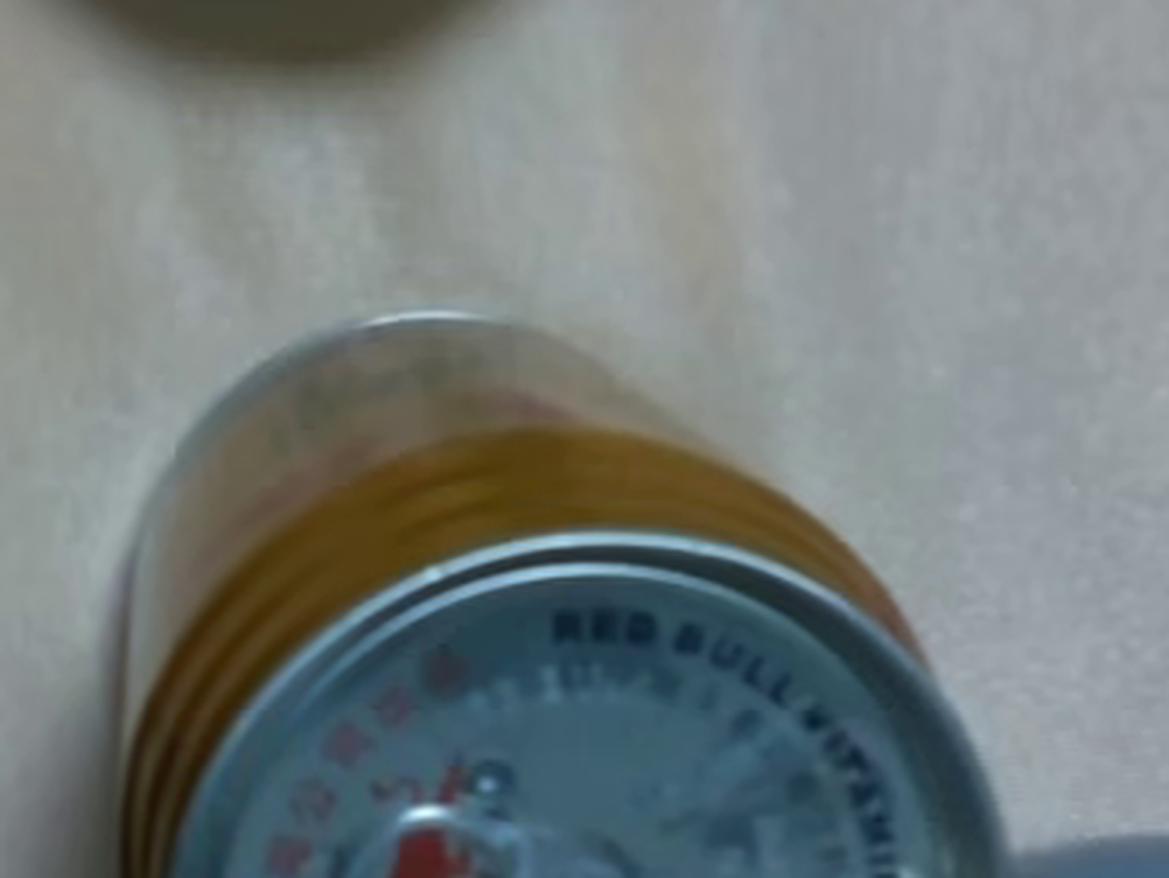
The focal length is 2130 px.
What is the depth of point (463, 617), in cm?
14.3
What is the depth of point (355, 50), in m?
0.221
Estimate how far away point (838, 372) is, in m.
0.233
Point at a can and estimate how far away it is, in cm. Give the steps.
Pixel: (565, 848)
Edges: (124, 792), (988, 792)
Size in the image = 988 - 124 = 864 px
Actual size ~ 6.2 cm
Depth = focal length * actual size / size in the image = 2130 * 6.2 / 864 = 15.3 cm
